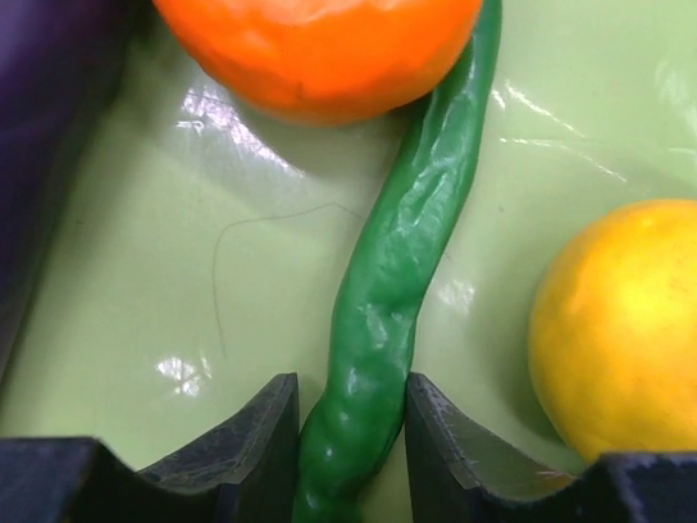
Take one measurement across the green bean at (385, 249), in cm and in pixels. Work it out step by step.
True size ≈ 2.0 cm
Edge pixels: (357, 242), (436, 264)
Apparent size = √((436 − 357)² + (264 − 242)²) = 82 px
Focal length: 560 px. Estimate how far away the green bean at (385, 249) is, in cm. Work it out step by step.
Distance from the camera = focal length × true size / apparent size = 560 × 2.0 / 82 = 13.7 cm
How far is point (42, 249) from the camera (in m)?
0.140
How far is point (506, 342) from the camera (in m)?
0.158
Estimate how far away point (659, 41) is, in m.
0.163
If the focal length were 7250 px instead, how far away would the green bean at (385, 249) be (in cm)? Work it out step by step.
Distance from the camera = focal length × true size / apparent size = 7250 × 2.0 / 82 = 176.8 cm
